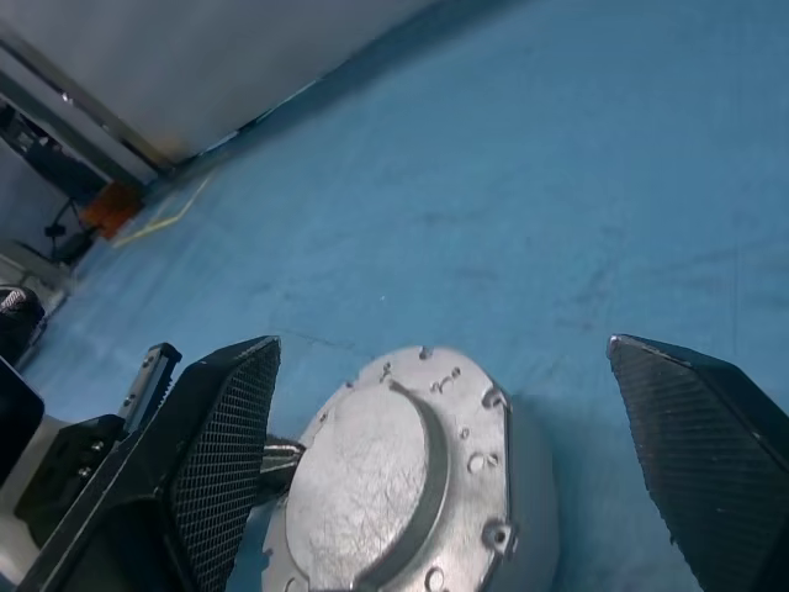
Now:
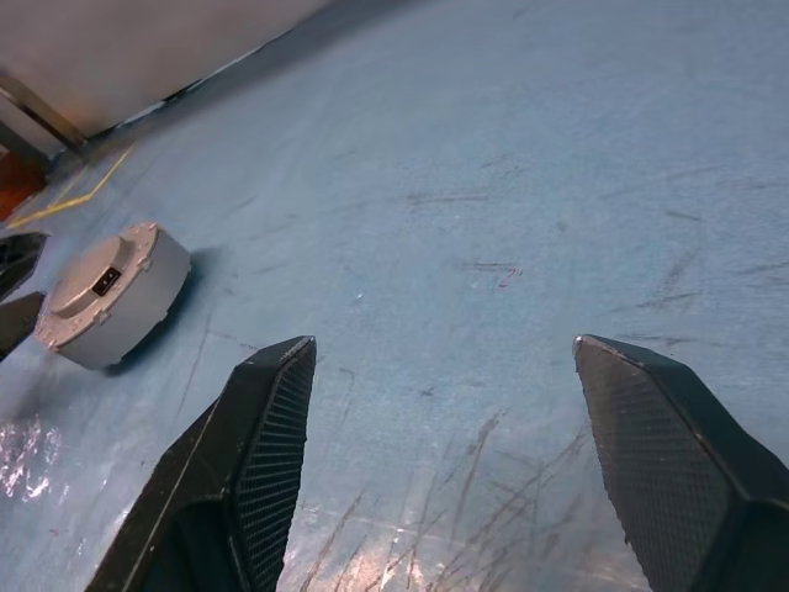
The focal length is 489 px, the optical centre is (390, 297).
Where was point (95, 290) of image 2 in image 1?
moved
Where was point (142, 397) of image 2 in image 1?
hidden
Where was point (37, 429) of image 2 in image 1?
hidden
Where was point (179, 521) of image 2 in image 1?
on the gripper
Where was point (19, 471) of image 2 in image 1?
hidden
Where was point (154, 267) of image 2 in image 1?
moved
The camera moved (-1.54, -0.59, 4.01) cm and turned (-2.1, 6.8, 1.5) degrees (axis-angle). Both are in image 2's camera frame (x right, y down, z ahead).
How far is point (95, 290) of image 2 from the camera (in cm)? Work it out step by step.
In image 1: it moved, so can't triangulate
Depth ≈ 25.4 cm
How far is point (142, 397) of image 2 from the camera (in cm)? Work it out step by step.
In image 1: hidden, so can't triangulate
Depth ≈ 25.0 cm
